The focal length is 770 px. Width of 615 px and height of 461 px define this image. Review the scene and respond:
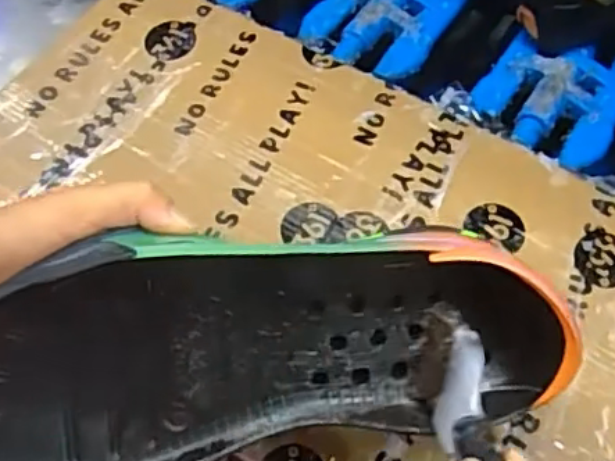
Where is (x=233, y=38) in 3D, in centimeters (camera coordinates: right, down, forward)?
(-5.0, -13.1, 51.7)

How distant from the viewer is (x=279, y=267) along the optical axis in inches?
12.84

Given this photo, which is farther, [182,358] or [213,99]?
[213,99]

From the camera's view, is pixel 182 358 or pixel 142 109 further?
pixel 142 109

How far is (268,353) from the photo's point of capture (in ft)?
1.091

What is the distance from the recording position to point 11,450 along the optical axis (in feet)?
1.042

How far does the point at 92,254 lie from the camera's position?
0.305m

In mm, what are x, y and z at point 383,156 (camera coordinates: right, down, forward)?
(46, -45, 464)

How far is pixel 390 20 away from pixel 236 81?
14.6 centimetres

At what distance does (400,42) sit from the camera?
22.32 inches

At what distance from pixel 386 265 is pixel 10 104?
0.970 ft

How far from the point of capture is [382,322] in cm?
33.7

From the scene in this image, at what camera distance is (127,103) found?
494 millimetres

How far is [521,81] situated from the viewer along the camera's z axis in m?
0.546

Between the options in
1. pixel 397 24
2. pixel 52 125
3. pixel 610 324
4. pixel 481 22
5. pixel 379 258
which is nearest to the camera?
pixel 379 258

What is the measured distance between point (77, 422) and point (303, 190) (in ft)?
0.618

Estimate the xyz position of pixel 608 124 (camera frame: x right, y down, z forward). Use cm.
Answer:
(21.0, -7.4, 53.0)

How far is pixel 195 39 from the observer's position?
0.519 meters

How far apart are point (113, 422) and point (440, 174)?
9.14 inches

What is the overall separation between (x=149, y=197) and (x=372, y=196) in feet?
0.551

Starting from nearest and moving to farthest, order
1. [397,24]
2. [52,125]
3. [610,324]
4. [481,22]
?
[610,324]
[52,125]
[397,24]
[481,22]

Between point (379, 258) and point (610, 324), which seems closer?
point (379, 258)

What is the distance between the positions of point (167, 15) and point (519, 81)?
0.255 metres
